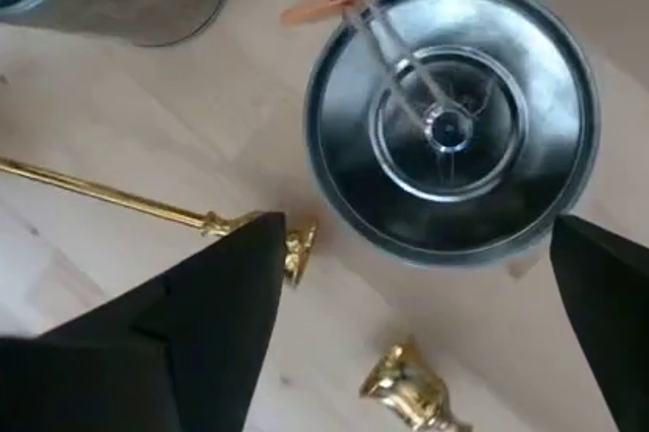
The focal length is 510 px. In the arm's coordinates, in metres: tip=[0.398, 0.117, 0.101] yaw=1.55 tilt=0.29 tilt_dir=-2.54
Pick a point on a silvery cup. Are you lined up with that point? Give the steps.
Silvery cup: pixel (450, 113)
Spot straight below the gripper: (433, 210)
Error right in the image ≈ 0.003 m
Error up in the image ≈ 0.025 m
Image right, in the arm's axes = (cos(yaw), sin(yaw)) = (cos(1.55), sin(1.55)) = (0.021, 1.000)
Image up, in the arm's axes = (-sin(yaw), cos(yaw)) = (-1.000, 0.021)
Move = error right · image right + error up · image up = 0.003 · (0.021, 1.000) + 0.025 · (-1.000, 0.021) = (-0.025, 0.004) m
Goal = tip + move = (0.398, 0.117) + (-0.025, 0.004) = (0.373, 0.121) m
Length of the move = √((-0.025)² + 0.004²) = 0.025 m
Lined up (within 0.02 m)? 0.025 ≥ 0.02, so no
